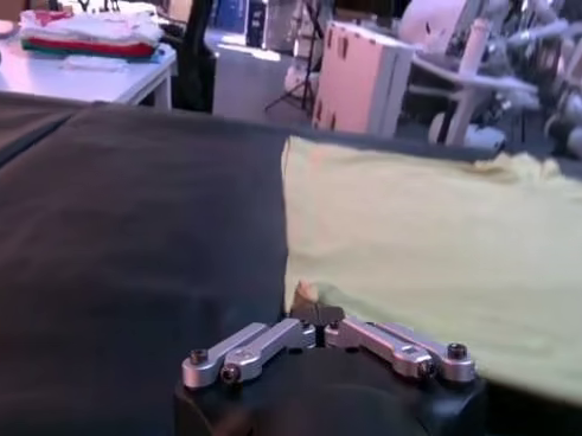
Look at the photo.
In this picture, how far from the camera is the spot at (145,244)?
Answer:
0.36 meters
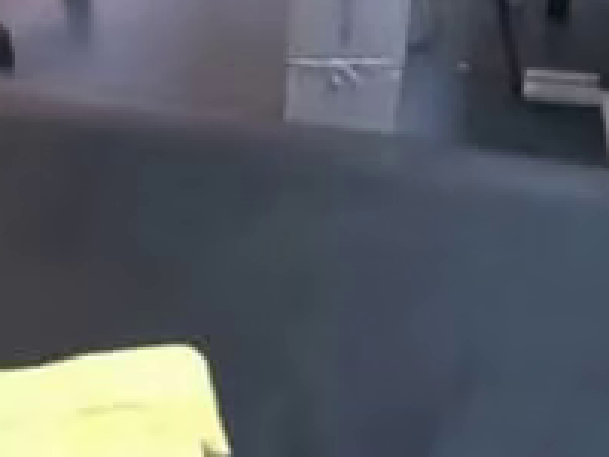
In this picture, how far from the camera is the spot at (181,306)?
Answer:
0.29 meters
